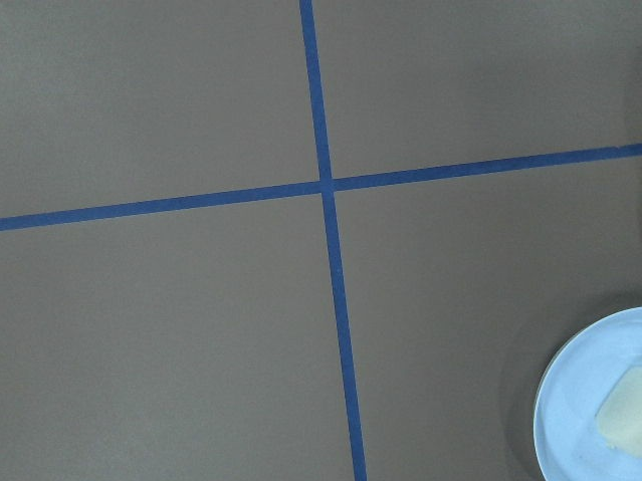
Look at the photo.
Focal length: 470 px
Measured in 3D, the distance from the surface at (335,271) to the surface at (485,34) is 222mm.
Measured in 3D, the distance from the surface at (314,115) to the surface at (88,196) is 192mm.
Measured in 3D, the distance from the surface at (364,59) to the surface at (173,231) is 204mm.
From the look of it, the surface at (314,115) is 372mm from the camera.
